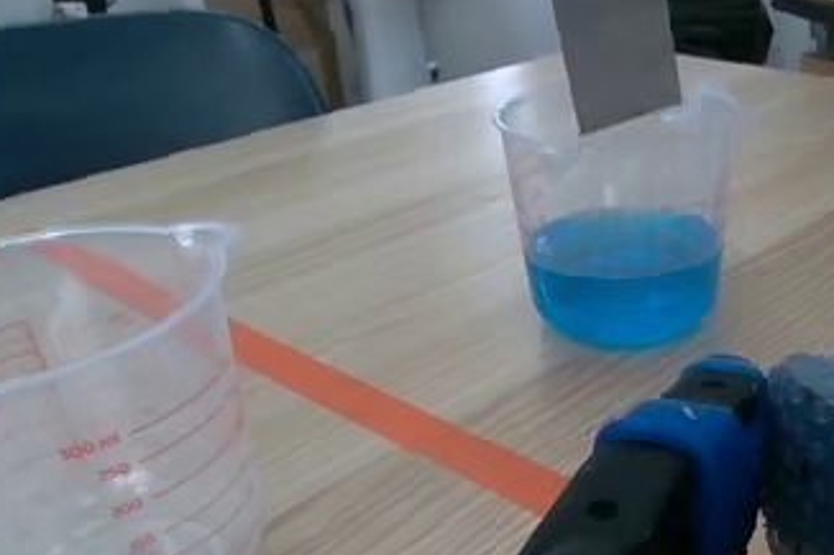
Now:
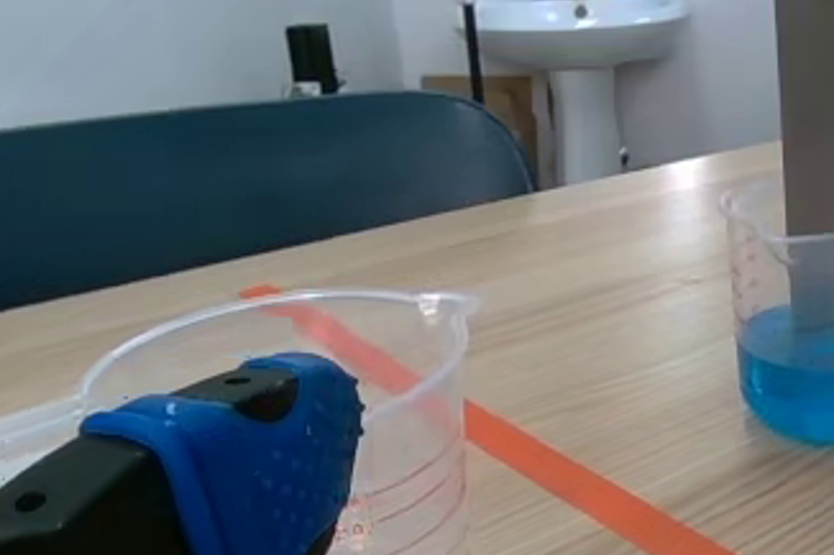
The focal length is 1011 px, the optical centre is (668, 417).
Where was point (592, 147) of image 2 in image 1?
[397, 61]
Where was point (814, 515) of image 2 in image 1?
[608, 417]
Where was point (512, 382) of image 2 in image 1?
[305, 311]
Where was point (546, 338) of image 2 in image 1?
[339, 264]
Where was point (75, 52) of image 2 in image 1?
out of view
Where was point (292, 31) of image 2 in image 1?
out of view
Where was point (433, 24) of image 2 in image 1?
out of view
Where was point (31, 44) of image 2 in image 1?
out of view
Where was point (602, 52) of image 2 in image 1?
out of view
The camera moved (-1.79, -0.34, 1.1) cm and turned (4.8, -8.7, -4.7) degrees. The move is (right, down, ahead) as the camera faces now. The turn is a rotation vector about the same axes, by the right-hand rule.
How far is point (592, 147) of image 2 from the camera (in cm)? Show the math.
In image 1: (397, 61)
Lens distortion: small
Without the rotation = (397, 61) rotated by (-4.8, 8.7, 4.7) degrees = (586, 148)
Parallax in x = 586 - 592 = -6 px, too small to triangulate
Depth by eye ~ 251.0 cm
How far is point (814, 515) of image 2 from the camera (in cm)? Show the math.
In image 1: (608, 417)
Lens distortion: small
Without the rotation = (608, 417) rotated by (-4.8, 8.7, 4.7) degrees = (759, 503)
Parallax in x = 759 - 814 = -55 px
Pixels from centre = 759 - 668 = 91 px
Depth = (focal length * move right - pixels from centre * move ahead) / parallax = (1011 * (-1.79) - 91 * 1.1) / (-55) = (-1809.69 - 100.1) / (-55) = -1909.79 / (-55) = 34.7 cm
